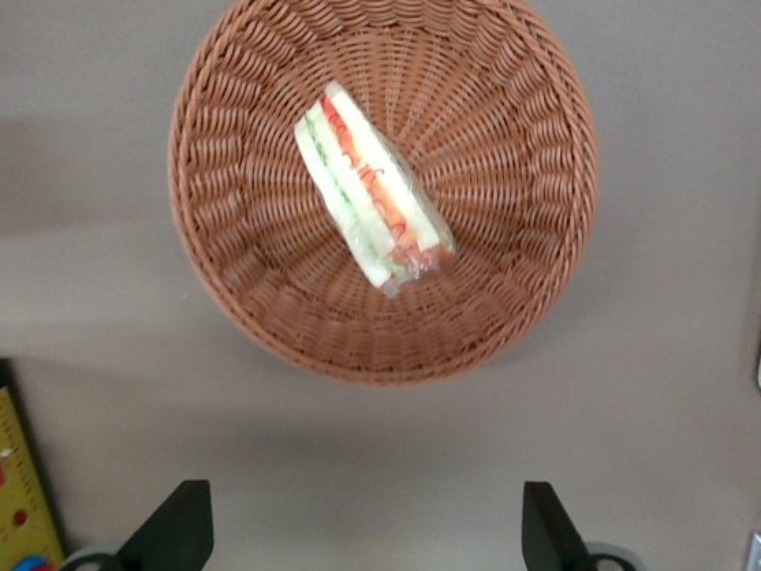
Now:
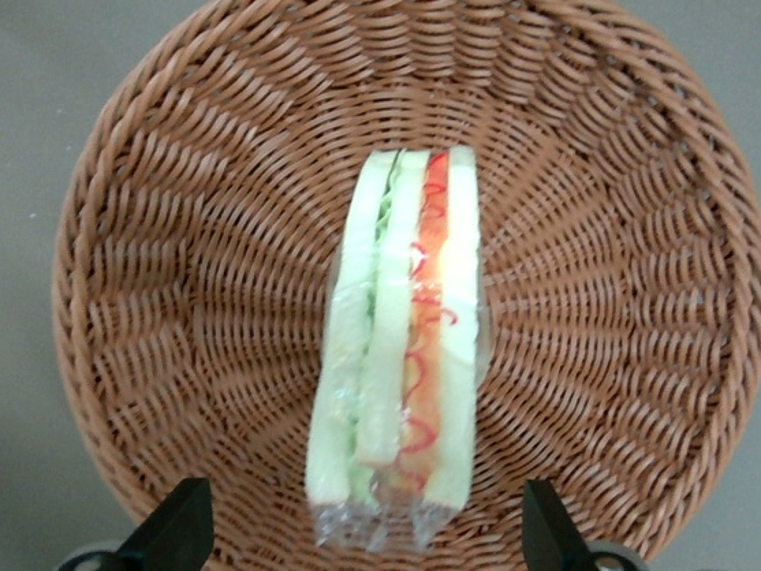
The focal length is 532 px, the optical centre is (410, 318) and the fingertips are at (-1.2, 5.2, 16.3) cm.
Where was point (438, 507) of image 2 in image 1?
[429, 249]
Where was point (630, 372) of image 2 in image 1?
[533, 159]
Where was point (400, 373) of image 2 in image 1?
[376, 212]
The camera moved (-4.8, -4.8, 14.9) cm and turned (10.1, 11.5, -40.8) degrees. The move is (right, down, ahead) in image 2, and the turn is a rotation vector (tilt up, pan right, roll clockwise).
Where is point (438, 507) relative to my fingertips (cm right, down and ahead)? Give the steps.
In image 1: (429, 249)
Lens distortion: small
With the camera's turn undone = (429, 249) rotated by (-10.1, -11.5, 40.8) degrees = (339, 328)
Parallax in y = 328 − 507 = -179 px
Pixels from centre = 328 − 318 = 10 px
Depth = (focal length × move down − pixels from centre × move ahead) ÷ parallax = (532 × (-4.8) − 10 × 14.9) ÷ (-179) = (-2553.6 − 149) ÷ (-179) = -2702.6 ÷ (-179) = 15.1 cm
Right of the camera = (x − centre x) × depth ÷ focal length = (438 − 410) × 15.1 ÷ 532 = 0.8 cm
Down from the camera = (y − centre y) × depth ÷ focal length = (507 − 318) × 15.1 ÷ 532 = 5.4 cm
Offset = (right, down, depth) − fingertips = (0.8, 5.4, 15.1) − (-1.2, 5.2, 16.3) = (2.0, 0.2, -1.2) cm
Is that point where the fingertips would close? yes
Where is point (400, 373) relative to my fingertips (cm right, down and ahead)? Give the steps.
In image 1: (376, 212)
Lens distortion: small
With the camera's turn undone = (376, 212) rotated by (-10.1, -11.5, 40.8) degrees = (323, 266)
Parallax in y = 266 − 373 = -107 px
Pixels from centre = 266 − 318 = -52 px
Depth = (focal length × move down − pixels from centre × move ahead) ÷ parallax = (532 × (-4.8) − (-52) × 14.9) ÷ (-107) = (-2553.6 − (-774.8)) ÷ (-107) = -1778.8 ÷ (-107) = 16.6 cm
Right of the camera = (x − centre x) × depth ÷ focal length = (400 − 410) × 16.6 ÷ 532 = -0.3 cm
Down from the camera = (y − centre y) × depth ÷ focal length = (373 − 318) × 16.6 ÷ 532 = 1.7 cm
Offset = (right, down, depth) − fingertips = (-0.3, 1.7, 16.6) − (-1.2, 5.2, 16.3) = (0.9, -3.5, 0.3) cm
Is that point where the fingertips would close? no
